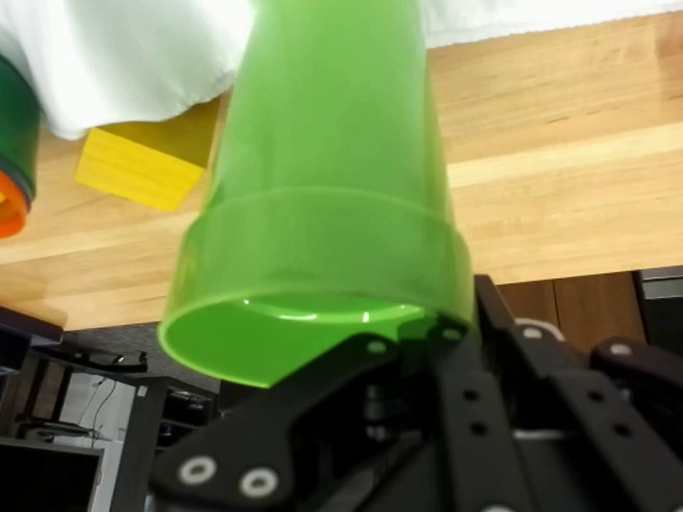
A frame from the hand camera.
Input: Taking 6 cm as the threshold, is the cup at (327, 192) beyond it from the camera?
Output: yes
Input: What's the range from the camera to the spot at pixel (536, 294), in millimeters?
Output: 2443 mm
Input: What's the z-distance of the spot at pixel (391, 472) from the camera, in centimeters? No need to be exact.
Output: 9 cm
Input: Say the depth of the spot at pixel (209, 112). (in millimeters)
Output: 265 mm
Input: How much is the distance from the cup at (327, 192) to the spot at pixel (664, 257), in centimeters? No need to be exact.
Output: 40 cm
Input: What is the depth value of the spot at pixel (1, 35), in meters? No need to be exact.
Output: 0.23 m
